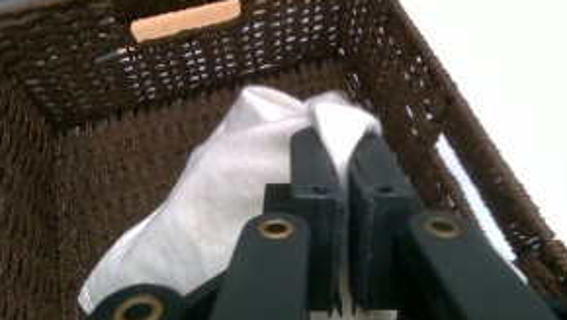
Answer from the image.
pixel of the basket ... x=10, y=125
